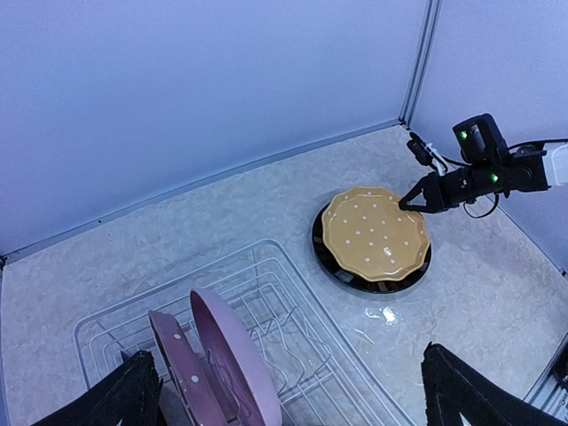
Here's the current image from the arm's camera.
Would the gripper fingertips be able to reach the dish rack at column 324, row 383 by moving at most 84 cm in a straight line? yes
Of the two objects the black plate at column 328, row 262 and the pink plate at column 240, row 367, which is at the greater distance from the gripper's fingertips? the black plate
